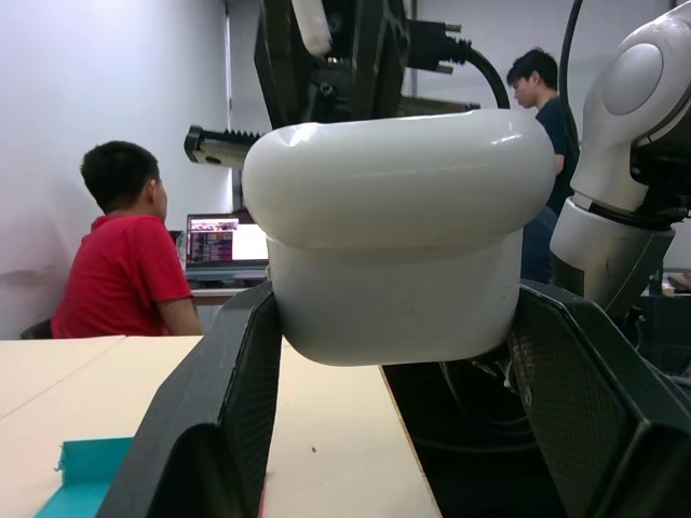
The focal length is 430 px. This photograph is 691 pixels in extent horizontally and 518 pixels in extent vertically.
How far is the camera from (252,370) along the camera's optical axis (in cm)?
7.0

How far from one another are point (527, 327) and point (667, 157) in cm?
23.4

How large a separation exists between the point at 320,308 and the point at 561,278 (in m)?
0.284

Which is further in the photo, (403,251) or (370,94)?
(370,94)

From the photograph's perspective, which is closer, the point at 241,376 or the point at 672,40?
the point at 241,376

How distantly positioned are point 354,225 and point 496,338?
0.038 metres

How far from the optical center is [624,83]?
25.1cm

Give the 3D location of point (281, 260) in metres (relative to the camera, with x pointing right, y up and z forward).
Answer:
(-0.013, 0.000, 0.084)

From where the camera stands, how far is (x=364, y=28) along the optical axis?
0.475ft

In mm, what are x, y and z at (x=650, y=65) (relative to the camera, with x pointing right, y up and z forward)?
(174, 112, 239)

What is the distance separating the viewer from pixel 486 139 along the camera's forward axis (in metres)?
0.070

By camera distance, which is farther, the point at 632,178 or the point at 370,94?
the point at 632,178

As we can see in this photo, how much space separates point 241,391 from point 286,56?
11.4cm

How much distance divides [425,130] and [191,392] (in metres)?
0.056

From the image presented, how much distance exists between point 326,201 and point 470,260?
0.097 ft

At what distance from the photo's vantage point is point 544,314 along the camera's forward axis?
0.078m

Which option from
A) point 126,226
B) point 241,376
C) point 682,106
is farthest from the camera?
point 126,226

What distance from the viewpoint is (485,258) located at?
80mm

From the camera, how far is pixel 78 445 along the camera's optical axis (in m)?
0.315

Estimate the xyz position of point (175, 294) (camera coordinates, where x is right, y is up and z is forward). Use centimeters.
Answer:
(-39.9, -7.9, 100.1)

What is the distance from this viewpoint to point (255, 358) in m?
0.073

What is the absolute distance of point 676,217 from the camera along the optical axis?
264 millimetres

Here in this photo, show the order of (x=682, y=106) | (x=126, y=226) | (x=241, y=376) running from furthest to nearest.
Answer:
(x=126, y=226) > (x=682, y=106) > (x=241, y=376)
